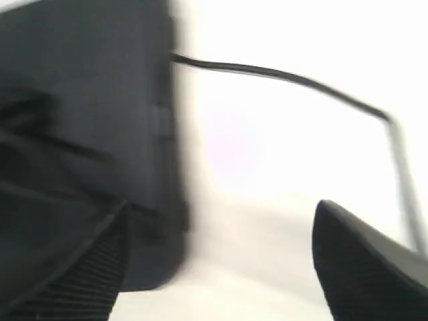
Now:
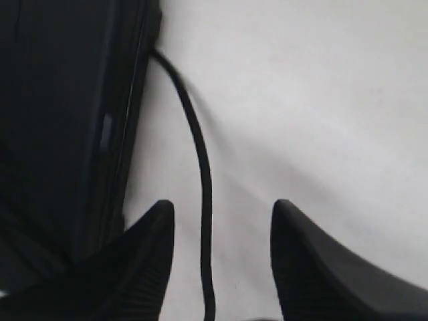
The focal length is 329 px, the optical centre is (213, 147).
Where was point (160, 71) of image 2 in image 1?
[183, 71]
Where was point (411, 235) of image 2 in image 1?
out of view
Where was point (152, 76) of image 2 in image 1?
[178, 77]
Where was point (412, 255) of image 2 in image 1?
out of view
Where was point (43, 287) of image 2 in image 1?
on the gripper
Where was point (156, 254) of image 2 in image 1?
on the gripper
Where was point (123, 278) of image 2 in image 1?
on the gripper
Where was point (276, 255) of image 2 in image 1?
on the gripper
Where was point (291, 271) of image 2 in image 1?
on the gripper
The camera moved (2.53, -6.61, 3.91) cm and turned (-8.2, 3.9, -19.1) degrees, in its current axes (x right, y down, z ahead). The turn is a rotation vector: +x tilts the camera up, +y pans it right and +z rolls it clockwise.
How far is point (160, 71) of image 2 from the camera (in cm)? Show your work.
Same point in image 1: (183, 71)
Lens distortion: small
Without the rotation = (183, 71) rotated by (8.2, -3.9, 19.1) degrees = (195, 10)
Parallax in y = 10 − 71 = -61 px
Pixels from centre = 10 − 147 = -137 px
Depth = (focal length × move down − pixels from centre × move ahead) / parallax = (329 × (-6.61) − (-137) × 3.91) / (-61) = (-2174.69 − (-535.67)) / (-61) = -1639.02 / (-61) = 26.9 cm
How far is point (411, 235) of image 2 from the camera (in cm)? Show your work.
Same point in image 1: out of view, so can't triangulate
Depth by eye ≈ 22.8 cm
